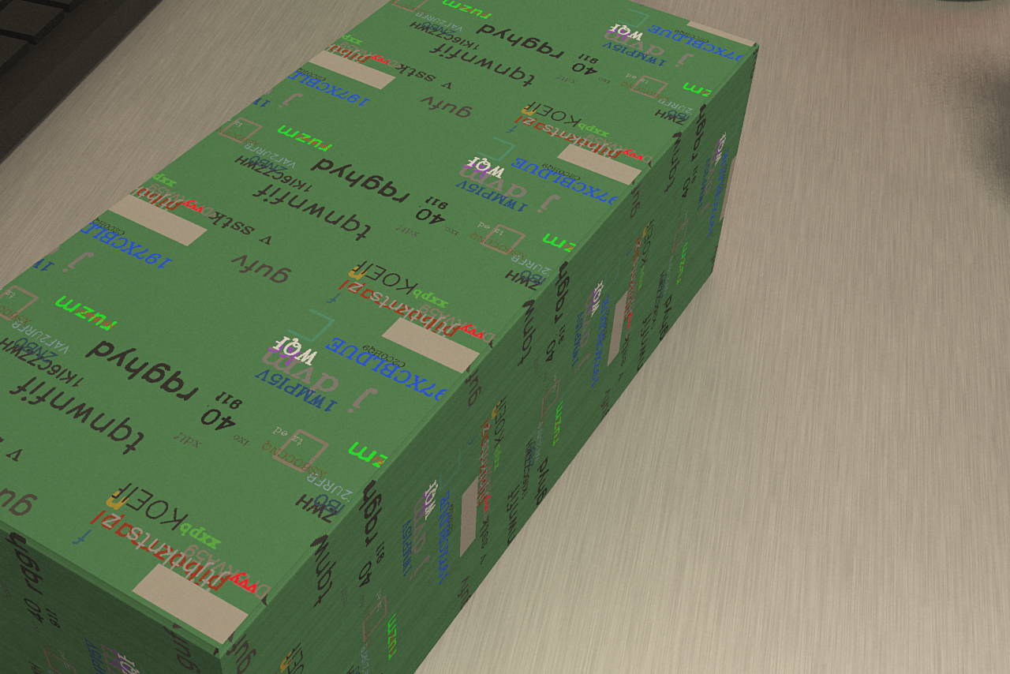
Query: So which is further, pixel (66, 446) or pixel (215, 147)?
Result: pixel (215, 147)
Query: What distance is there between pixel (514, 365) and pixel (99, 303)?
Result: 0.072 m
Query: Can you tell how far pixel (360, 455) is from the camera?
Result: 0.199 m
